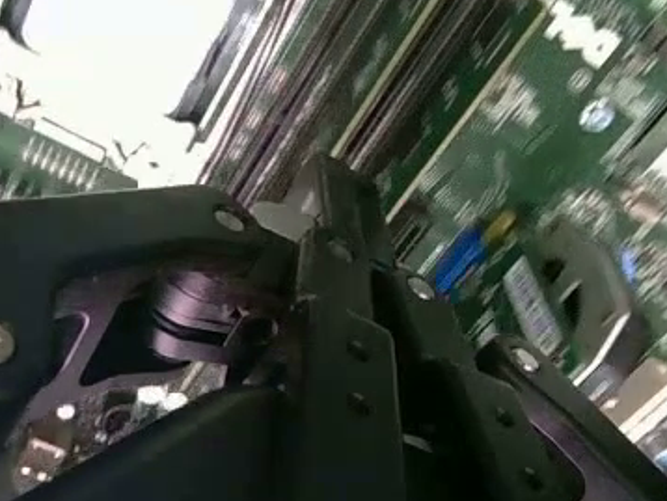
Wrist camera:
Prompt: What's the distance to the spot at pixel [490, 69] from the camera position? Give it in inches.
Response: 6.5

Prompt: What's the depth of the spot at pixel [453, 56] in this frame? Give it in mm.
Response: 189

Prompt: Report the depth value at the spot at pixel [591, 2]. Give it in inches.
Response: 7.3

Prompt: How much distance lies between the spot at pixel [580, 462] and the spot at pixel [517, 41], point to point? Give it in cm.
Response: 9.1

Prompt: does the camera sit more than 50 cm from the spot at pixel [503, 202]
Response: No.

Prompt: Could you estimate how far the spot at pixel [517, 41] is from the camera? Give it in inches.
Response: 6.3

